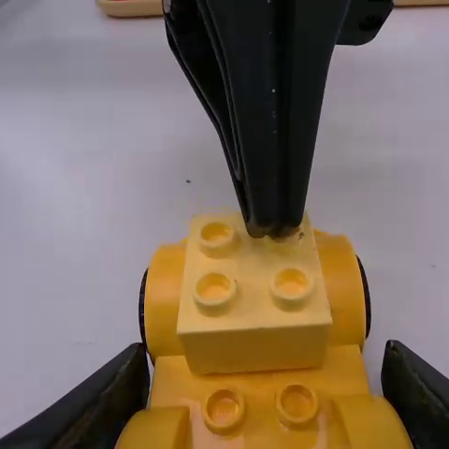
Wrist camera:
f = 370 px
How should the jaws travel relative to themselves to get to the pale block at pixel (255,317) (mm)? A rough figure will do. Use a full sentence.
Reaching the pale block at pixel (255,317) means the fingers travel 2 mm left, 25 mm up and 12 mm back.
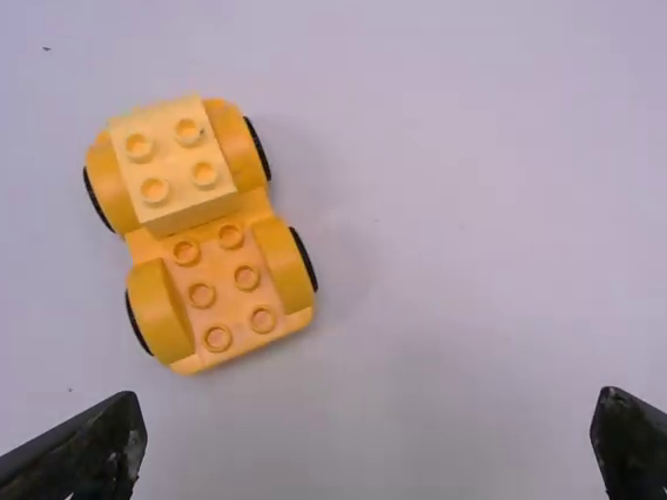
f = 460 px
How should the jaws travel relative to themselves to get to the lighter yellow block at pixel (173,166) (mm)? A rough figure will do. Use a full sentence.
Reaching the lighter yellow block at pixel (173,166) means the fingers travel 63 mm left, 32 mm up and 74 mm forward.
